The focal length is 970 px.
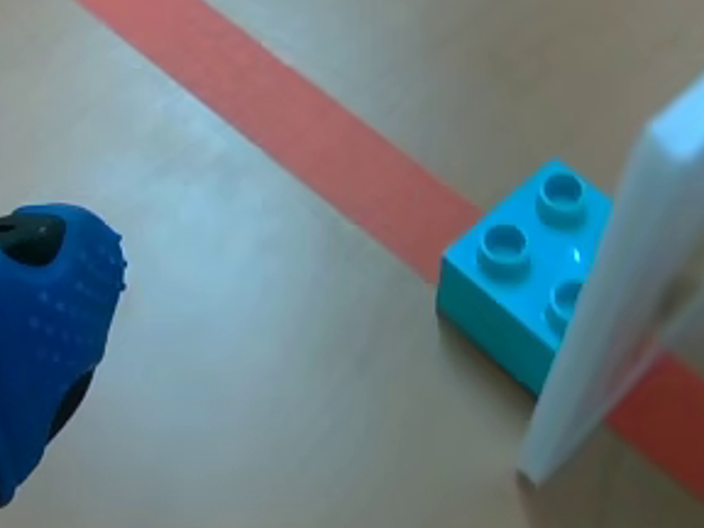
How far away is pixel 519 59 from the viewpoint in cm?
20.3

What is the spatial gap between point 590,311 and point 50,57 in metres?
0.13

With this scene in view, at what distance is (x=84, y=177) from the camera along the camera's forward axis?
186 mm

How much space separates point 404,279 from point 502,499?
0.04 meters

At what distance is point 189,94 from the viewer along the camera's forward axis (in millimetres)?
196

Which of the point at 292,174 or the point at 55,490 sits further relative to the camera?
the point at 292,174

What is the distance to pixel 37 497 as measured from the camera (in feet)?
0.53

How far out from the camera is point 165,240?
0.18 metres

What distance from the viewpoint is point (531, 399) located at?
0.17m

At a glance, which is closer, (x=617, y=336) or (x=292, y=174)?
(x=617, y=336)

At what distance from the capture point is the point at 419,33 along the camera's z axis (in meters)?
0.20

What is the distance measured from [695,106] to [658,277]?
0.03 meters

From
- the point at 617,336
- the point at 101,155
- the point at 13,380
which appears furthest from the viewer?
the point at 101,155

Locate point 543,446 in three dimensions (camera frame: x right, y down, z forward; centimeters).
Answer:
(3.1, 2.9, 15.4)

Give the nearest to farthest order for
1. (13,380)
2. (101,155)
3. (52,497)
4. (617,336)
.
(13,380) → (617,336) → (52,497) → (101,155)

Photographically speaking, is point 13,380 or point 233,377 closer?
point 13,380

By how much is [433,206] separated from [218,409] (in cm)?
5.6

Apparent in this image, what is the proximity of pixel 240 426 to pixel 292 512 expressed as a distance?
1.7 centimetres

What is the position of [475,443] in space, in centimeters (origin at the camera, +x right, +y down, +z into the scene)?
(2.2, 3.1, 16.7)

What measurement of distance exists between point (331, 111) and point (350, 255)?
3.3 cm

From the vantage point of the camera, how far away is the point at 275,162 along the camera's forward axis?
19.0 centimetres

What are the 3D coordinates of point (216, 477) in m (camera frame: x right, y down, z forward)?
(-0.022, 0.035, 0.163)

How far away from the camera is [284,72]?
7.83 inches
